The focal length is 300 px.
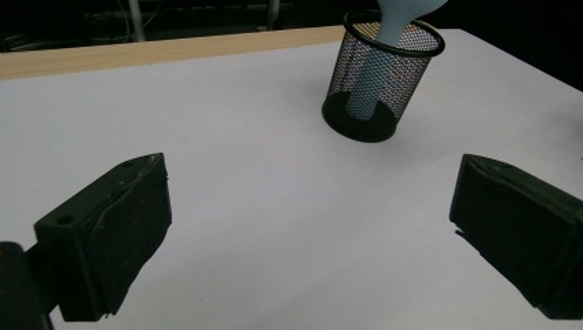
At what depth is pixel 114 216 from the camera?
64mm

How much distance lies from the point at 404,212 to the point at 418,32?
0.171 m

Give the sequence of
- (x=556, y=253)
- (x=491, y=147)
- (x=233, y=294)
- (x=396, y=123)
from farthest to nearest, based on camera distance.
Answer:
(x=491, y=147) > (x=396, y=123) > (x=233, y=294) > (x=556, y=253)

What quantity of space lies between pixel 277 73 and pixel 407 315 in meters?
0.291

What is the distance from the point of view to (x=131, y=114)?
0.276 meters

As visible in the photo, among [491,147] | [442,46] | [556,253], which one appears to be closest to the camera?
[556,253]

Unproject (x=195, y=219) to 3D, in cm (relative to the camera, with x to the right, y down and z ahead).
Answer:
(-6.8, 3.9, 21.3)

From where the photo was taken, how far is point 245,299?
181 mm

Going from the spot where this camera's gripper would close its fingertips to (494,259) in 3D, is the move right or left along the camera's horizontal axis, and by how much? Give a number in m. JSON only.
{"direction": "right", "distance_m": 0.044}

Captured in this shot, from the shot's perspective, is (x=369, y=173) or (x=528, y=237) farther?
(x=369, y=173)

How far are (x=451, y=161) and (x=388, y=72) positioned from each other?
0.126 meters

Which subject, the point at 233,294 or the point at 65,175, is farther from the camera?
the point at 65,175

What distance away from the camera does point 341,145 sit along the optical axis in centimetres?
29.5

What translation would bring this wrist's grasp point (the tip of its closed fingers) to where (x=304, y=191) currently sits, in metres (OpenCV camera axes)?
(0.001, 0.014, 0.133)

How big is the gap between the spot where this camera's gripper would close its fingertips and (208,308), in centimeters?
11.4

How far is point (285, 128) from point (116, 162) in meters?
0.152

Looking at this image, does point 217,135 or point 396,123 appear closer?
point 217,135

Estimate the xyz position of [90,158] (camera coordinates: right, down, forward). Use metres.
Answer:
(-0.159, -0.005, 0.234)

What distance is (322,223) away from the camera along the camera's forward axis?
0.228 metres

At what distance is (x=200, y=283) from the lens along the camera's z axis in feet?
0.601

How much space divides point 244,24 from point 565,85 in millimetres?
1827

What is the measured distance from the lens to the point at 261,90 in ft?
1.112

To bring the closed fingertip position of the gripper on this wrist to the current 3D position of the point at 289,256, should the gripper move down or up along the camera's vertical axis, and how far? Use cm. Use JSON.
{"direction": "down", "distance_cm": 5.5}

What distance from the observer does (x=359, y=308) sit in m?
0.189

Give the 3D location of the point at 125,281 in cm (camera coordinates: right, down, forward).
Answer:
(-3.9, 2.7, 6.9)

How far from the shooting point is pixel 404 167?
288 mm

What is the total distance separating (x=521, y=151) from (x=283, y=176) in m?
0.282
